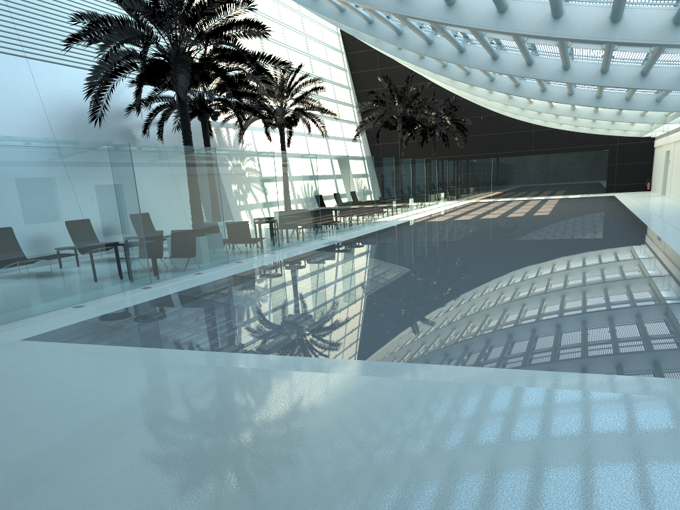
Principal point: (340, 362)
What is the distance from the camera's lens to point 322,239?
18529mm

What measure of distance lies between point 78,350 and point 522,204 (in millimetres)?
29174

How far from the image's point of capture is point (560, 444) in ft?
12.3

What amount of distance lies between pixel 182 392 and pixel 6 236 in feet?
17.5

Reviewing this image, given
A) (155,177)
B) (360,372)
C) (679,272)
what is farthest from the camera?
(155,177)

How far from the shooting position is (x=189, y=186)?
12.5m

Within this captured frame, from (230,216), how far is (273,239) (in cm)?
222

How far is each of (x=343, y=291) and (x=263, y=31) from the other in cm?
741

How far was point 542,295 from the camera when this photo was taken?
27.7ft

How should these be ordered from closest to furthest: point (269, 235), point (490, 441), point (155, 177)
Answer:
1. point (490, 441)
2. point (155, 177)
3. point (269, 235)

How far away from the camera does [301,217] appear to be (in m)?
17.5

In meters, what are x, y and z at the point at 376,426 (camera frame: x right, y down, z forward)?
(0.27, 0.46, 4.19)

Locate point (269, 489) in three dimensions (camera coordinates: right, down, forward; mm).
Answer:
(-417, 746, 3418)

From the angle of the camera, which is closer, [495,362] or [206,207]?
[495,362]

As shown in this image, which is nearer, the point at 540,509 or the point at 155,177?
the point at 540,509

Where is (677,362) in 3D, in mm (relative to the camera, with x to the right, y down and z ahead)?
(3060, 2, 5256)

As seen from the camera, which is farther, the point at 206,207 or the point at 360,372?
the point at 206,207

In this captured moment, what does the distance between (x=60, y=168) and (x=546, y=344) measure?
8.02 meters

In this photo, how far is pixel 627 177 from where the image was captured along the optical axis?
37.1 m

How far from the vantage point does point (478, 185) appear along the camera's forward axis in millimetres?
39327

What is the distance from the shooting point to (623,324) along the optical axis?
663 centimetres

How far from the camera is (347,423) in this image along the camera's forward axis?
4.28 meters

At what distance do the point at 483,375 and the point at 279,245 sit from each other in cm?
1202
